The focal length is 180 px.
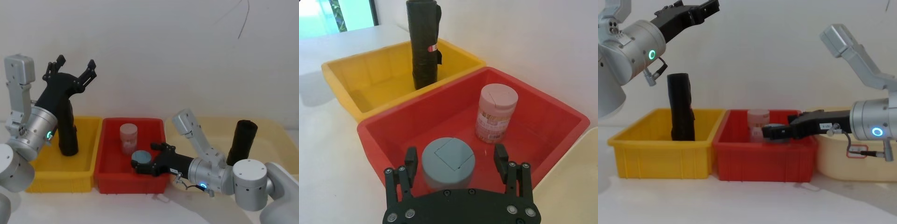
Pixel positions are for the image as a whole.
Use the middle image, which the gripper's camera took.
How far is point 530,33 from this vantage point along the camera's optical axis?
29.9 centimetres

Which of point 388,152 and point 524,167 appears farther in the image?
point 388,152

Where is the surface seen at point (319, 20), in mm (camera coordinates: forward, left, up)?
(1490, 1040, 756)

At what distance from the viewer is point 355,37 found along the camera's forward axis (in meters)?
0.571

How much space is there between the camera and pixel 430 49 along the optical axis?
305mm

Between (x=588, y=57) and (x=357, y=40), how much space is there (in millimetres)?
570

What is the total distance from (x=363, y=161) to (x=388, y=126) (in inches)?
2.65

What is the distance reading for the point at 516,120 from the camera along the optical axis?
0.959 ft

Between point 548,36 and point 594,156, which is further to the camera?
point 548,36

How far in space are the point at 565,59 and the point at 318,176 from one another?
1.274ft

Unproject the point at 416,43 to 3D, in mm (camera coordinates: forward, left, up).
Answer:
(298, 49, 111)

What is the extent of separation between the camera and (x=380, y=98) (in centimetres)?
35.6

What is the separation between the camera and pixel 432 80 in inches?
13.58

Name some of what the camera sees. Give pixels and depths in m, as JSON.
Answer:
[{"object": "blue-lidded jar", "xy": [447, 161], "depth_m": 0.153}]

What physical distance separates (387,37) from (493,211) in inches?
23.28

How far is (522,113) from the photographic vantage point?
0.282 metres

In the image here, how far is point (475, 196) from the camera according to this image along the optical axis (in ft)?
0.358

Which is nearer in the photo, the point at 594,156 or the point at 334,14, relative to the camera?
the point at 594,156
